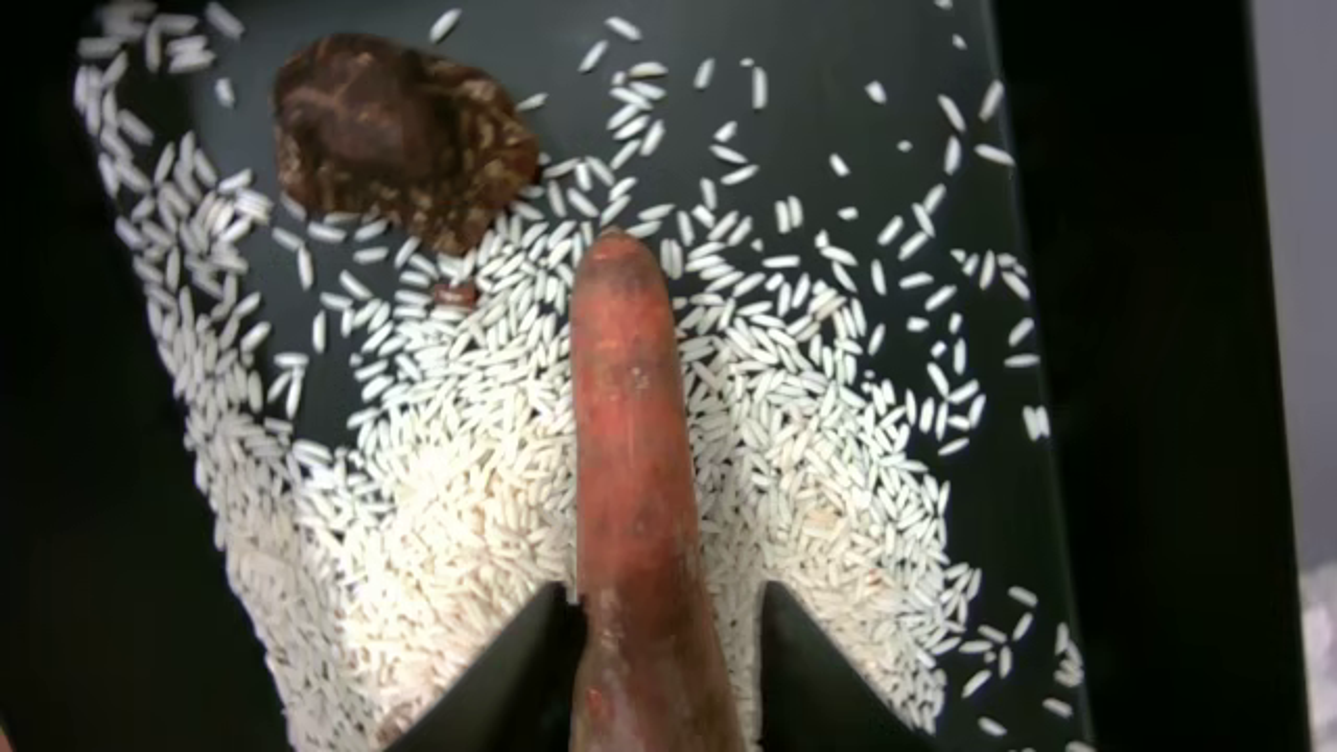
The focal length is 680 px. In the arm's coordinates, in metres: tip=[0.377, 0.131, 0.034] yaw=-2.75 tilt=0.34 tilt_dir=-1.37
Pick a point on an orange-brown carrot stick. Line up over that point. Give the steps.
Orange-brown carrot stick: pixel (634, 437)
Going straight down, the gripper lands at: (661, 608)
Gap right in the image ≈ -0.004 m
Gap up in the image ≈ 0.022 m
Image right, in the arm's axes = (cos(yaw), sin(yaw)) = (cos(-2.75), sin(-2.75)) = (-0.924, -0.382)
Image up, in the arm's axes = (-sin(yaw), cos(yaw)) = (0.382, -0.924)
Move = gap right × image right + gap up × image up = -0.004 × (-0.924, -0.382) + 0.022 × (0.382, -0.924) = (0.012, -0.019) m
Target = tip + move = (0.377, 0.131) + (0.012, -0.019) = (0.389, 0.112) m
Length of the move = √(0.012² + (-0.019)²) = 0.022 m
Lined up to begin with (within 0.02 m)? 0.022 ≥ 0.02, so no
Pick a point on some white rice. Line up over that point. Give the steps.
White rice: pixel (452, 491)
Going straight down, the gripper lands at: (661, 608)
Gap right in the image ≈ -0.039 m
Gap up in the image ≈ 0.006 m
Image right, in the arm's axes = (cos(yaw), sin(yaw)) = (cos(-2.75), sin(-2.75)) = (-0.924, -0.382)
Image up, in the arm's axes = (-sin(yaw), cos(yaw)) = (0.382, -0.924)
Move = gap right × image right + gap up × image up = -0.039 × (-0.924, -0.382) + 0.006 × (0.382, -0.924) = (0.038, 0.009) m
Target = tip + move = (0.377, 0.131) + (0.038, 0.009) = (0.415, 0.140) m
Length of the move = √(0.038² + 0.009²) = 0.039 m
Lined up to begin with (within 0.02 m)? 0.039 ≥ 0.02, so no
